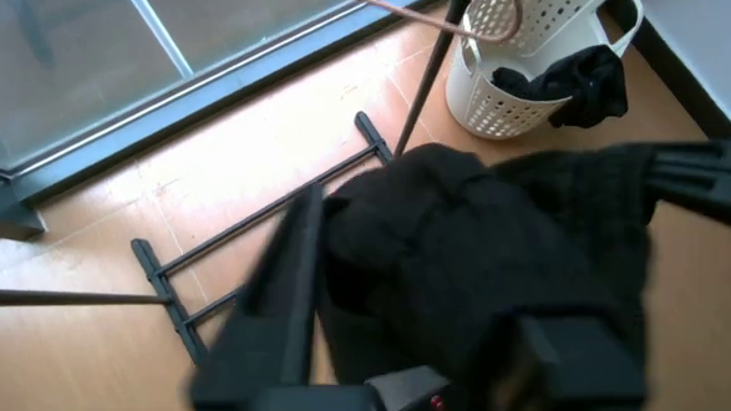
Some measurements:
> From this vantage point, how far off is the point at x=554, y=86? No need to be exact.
roughly 4 feet
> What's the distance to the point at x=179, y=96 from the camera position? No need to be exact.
roughly 4 feet
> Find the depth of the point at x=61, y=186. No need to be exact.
roughly 4 feet
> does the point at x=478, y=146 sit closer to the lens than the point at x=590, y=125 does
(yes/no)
no
